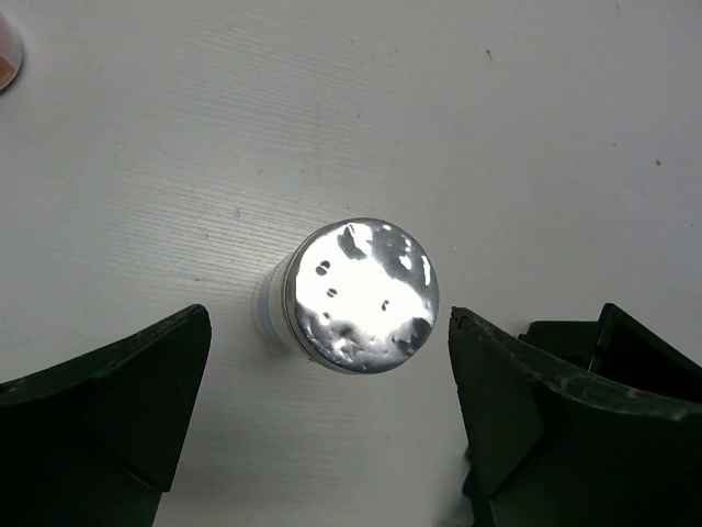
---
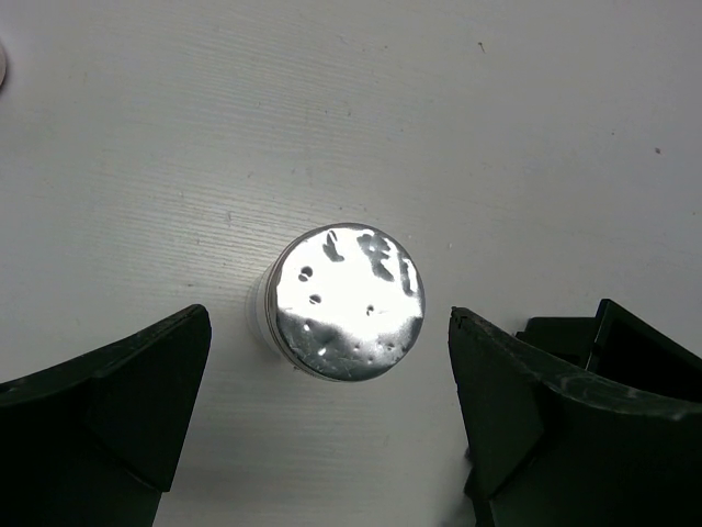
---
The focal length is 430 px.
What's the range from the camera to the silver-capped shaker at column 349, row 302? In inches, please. 5.9
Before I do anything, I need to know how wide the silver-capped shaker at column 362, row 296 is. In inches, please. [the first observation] 2.3
